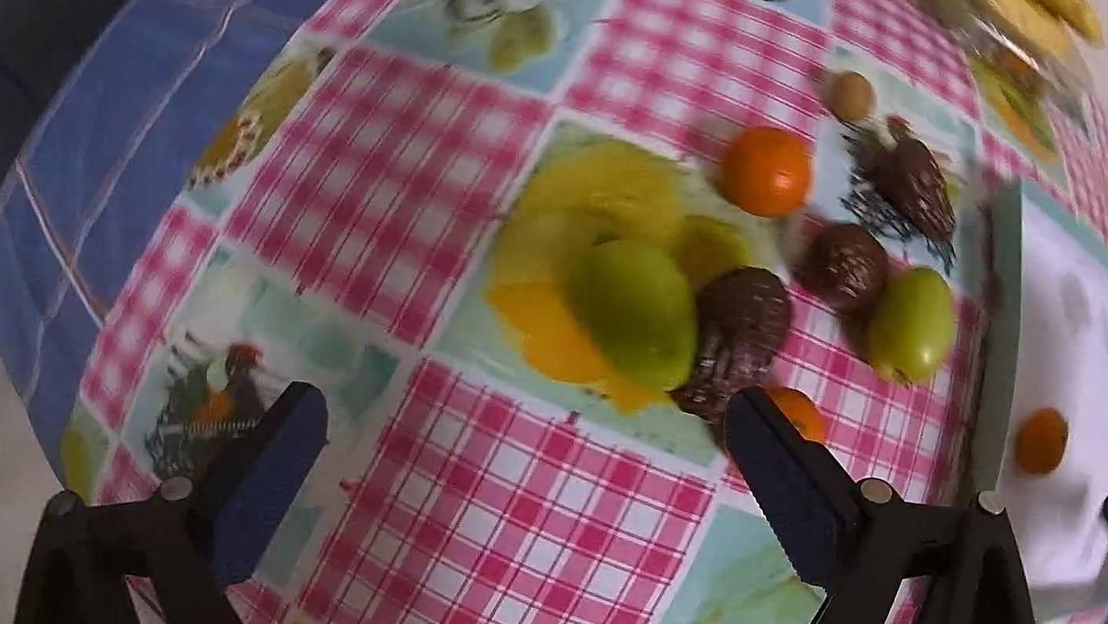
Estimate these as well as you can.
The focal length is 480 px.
| the green fruit at x=628, y=293 est. width | 0.036m |
| estimated 3D distance, the orange at x=767, y=166 to the green fruit at x=628, y=293 | 0.077m |
| the orange at x=767, y=166 depth | 0.163m |
| the green fruit at x=628, y=293 distance to camera | 0.145m |
| length estimate for the green fruit at x=628, y=293 | 0.053m |
